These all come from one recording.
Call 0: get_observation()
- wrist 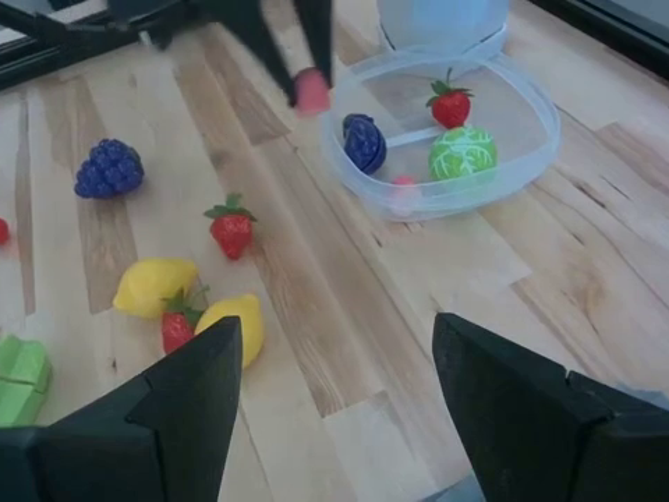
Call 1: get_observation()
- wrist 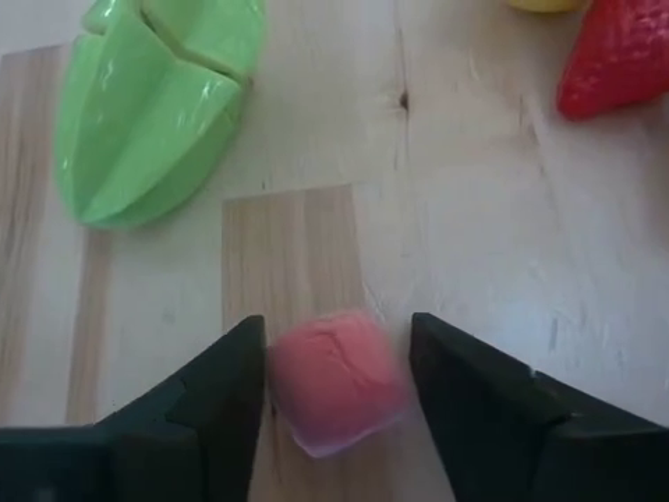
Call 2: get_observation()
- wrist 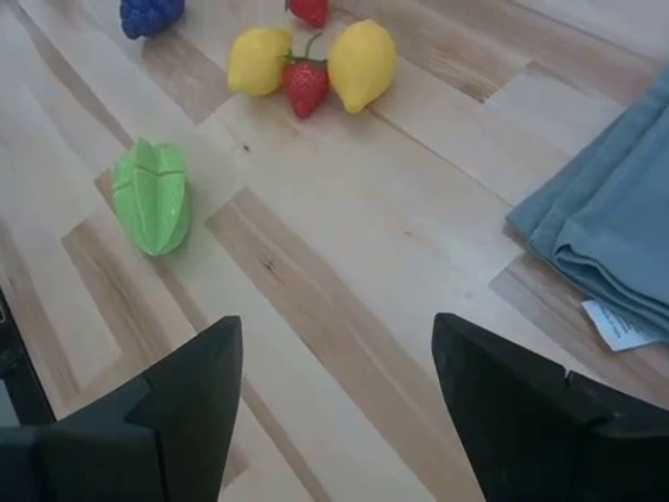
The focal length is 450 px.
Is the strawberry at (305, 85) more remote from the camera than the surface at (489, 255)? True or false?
True.
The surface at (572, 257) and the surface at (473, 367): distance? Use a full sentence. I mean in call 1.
The direct distance between the surface at (572, 257) and the surface at (473, 367) works out to 2.2 inches.
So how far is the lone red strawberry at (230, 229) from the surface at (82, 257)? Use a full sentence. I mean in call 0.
Between the lone red strawberry at (230, 229) and the surface at (82, 257), the distance is 5.6 inches.
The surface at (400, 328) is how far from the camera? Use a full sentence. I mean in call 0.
Seen from the camera, the surface at (400, 328) lies at a depth of 12.3 inches.
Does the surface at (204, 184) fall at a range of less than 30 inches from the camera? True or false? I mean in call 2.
True.
